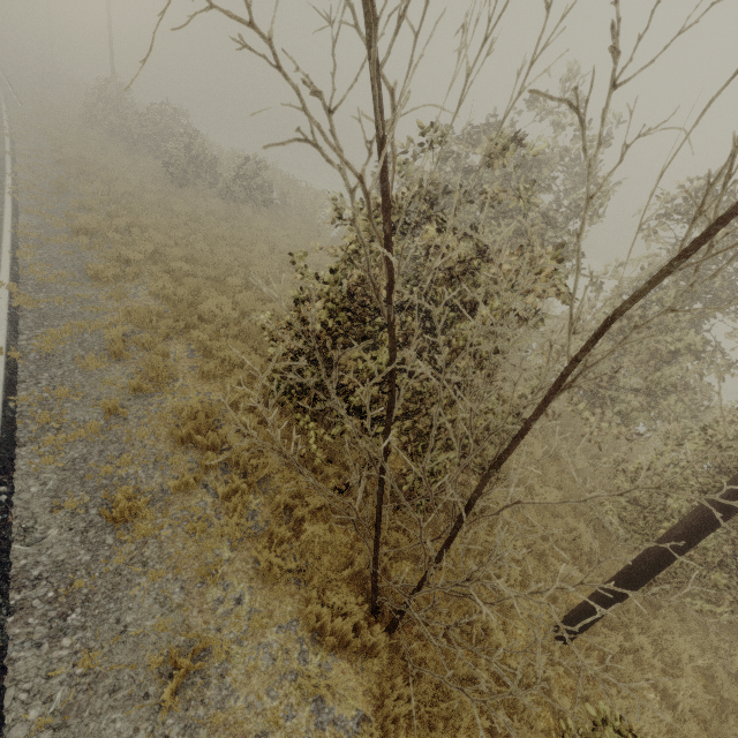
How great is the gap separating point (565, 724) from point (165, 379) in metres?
8.99

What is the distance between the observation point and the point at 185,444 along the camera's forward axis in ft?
22.6

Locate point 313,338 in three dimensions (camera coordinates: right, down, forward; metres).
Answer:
(-0.51, -0.28, 3.38)

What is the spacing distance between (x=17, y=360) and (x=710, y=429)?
41.1 feet

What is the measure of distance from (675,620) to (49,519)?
33.1 feet

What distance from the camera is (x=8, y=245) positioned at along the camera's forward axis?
427 inches

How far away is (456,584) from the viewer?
3564 mm

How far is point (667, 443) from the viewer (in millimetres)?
6566

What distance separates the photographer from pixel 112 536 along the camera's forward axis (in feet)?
17.4

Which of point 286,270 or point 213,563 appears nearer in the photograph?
point 213,563

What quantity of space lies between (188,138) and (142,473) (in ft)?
67.0

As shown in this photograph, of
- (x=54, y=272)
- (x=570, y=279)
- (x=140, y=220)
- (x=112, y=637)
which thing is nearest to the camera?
(x=112, y=637)

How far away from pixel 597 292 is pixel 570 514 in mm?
5161

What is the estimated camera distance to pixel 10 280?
9469 mm

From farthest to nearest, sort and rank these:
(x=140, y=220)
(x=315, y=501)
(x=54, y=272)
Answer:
(x=140, y=220)
(x=54, y=272)
(x=315, y=501)

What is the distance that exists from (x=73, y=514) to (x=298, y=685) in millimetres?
3973

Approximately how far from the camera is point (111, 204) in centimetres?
1606

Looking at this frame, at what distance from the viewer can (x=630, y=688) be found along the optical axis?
5359mm

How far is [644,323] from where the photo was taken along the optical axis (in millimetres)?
2727

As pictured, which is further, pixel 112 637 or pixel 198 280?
pixel 198 280

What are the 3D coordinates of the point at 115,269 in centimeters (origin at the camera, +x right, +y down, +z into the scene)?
(-750, -295, 1093)

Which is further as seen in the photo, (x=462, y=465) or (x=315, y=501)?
(x=315, y=501)
